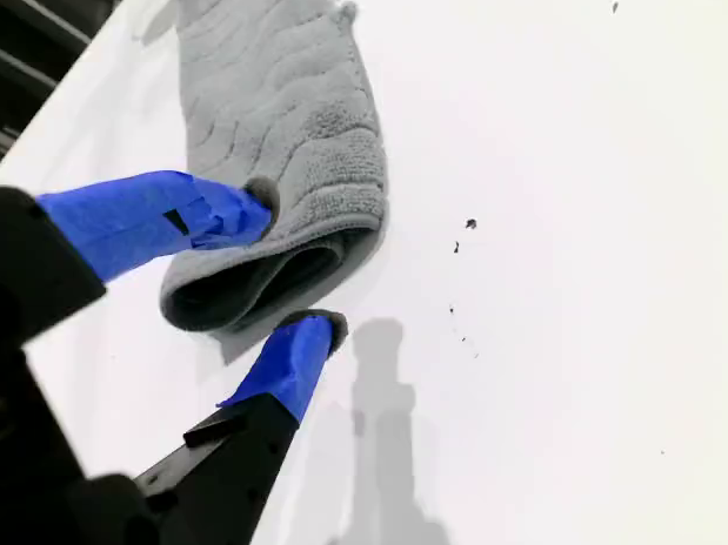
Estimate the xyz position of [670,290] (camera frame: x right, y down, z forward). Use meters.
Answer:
(0.073, 0.004, 0.126)

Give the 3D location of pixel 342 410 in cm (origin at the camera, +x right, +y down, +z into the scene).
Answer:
(-0.7, 4.5, 17.3)

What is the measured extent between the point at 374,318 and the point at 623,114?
96mm

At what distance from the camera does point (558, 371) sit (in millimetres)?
136

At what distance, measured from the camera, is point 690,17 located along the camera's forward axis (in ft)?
0.47

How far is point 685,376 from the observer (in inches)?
4.62

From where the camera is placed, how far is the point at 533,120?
0.551ft

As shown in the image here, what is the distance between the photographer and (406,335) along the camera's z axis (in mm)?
169

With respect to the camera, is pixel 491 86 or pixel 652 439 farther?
pixel 491 86

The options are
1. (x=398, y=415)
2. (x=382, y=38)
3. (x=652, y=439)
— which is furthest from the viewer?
(x=382, y=38)

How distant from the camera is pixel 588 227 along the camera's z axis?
14.5 cm

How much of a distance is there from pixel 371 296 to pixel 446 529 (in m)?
0.07

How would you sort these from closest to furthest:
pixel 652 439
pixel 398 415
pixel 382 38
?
pixel 652 439 → pixel 398 415 → pixel 382 38

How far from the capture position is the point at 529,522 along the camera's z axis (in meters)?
0.13

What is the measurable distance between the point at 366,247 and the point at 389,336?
36 millimetres

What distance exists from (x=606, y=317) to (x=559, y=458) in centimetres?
3.6

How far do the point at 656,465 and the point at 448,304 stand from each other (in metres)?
0.07

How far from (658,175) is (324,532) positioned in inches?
5.47

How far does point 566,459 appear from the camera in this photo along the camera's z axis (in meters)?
0.13

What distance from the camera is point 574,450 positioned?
127 millimetres

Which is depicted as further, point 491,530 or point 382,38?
point 382,38

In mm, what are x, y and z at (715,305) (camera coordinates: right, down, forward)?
(79, 7, 119)
